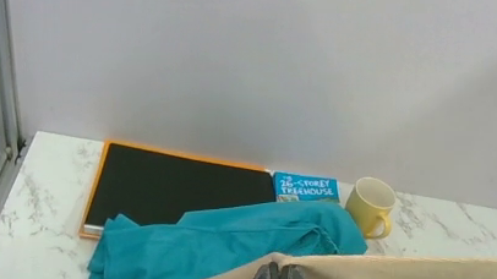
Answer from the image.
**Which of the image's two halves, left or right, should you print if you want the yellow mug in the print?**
Right.

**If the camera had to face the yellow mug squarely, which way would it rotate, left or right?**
Right.

